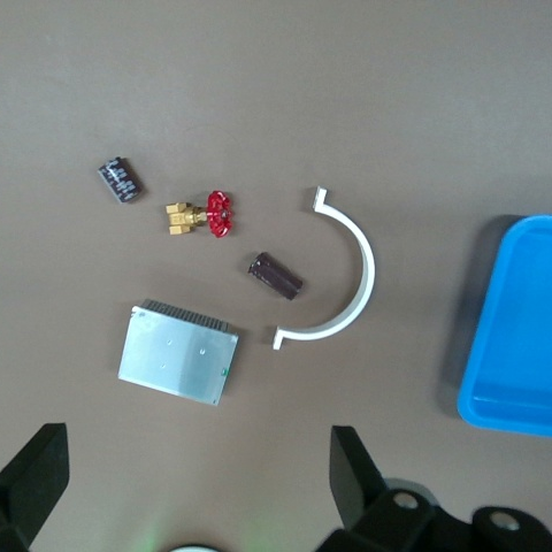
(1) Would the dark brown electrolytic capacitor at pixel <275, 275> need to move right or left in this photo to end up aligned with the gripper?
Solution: left
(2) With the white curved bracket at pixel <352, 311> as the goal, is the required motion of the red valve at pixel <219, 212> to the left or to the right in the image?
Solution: right
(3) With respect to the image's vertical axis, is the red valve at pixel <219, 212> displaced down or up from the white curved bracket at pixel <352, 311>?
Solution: up
